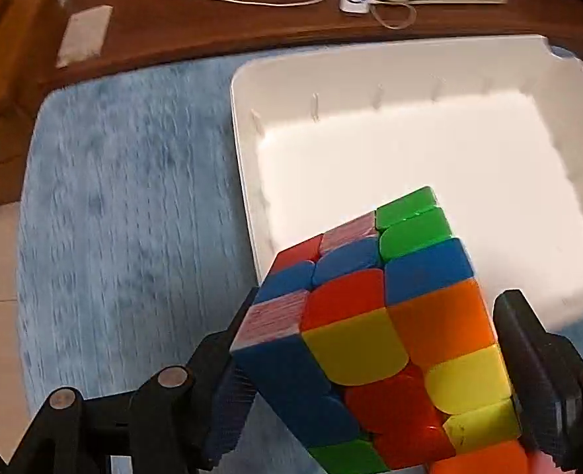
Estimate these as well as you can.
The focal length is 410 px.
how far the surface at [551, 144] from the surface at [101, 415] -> ~16.8 inches
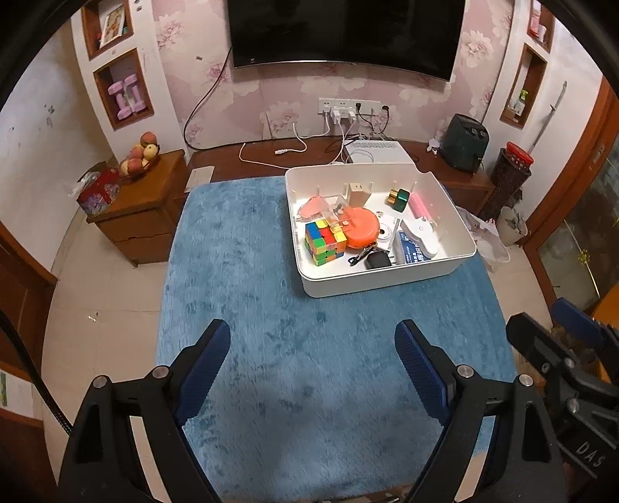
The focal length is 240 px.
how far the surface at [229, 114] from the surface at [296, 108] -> ~13.6 inches
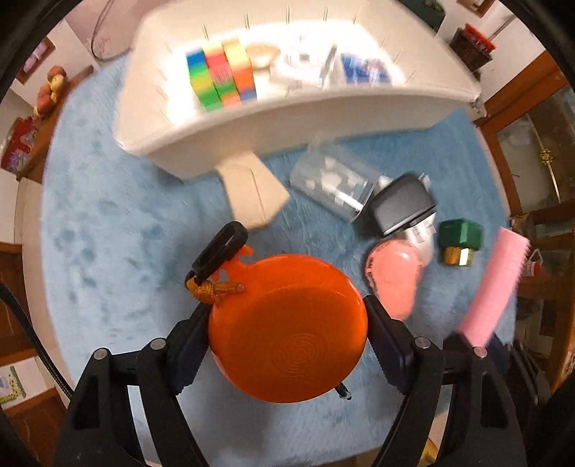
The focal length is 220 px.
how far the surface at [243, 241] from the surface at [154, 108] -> ~7.5 inches
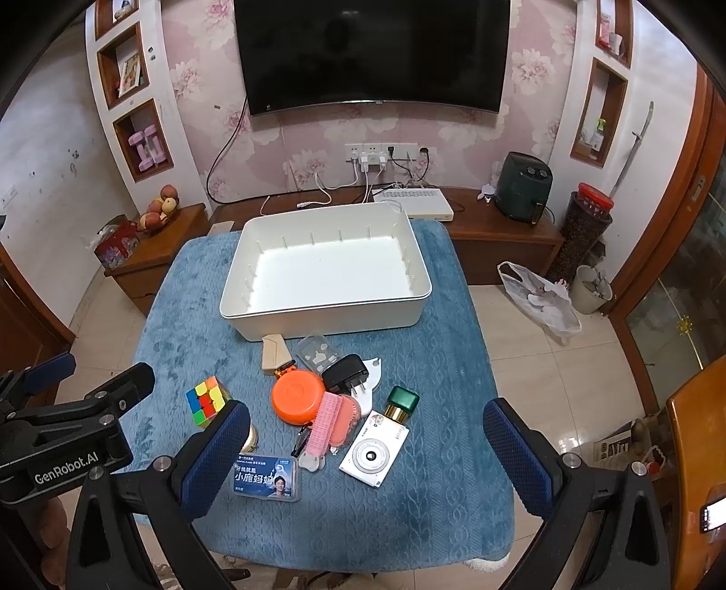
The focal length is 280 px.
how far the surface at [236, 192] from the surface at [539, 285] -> ~63.3 inches
